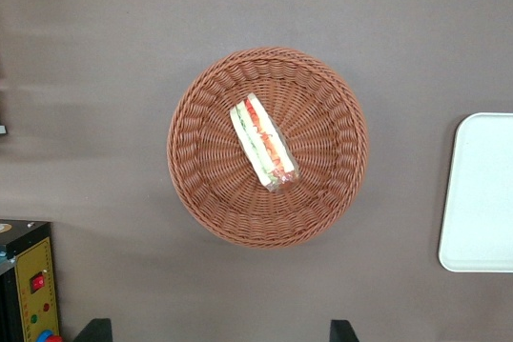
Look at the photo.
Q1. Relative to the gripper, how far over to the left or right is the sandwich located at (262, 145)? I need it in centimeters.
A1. 2.9 centimeters to the right.

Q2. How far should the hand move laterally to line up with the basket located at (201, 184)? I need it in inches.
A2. 2.5 inches to the left.

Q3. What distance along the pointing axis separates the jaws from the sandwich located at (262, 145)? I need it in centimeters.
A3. Roughly 34.8 centimeters.

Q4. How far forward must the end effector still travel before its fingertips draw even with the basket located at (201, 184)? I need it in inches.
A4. Roughly 17.1 inches.

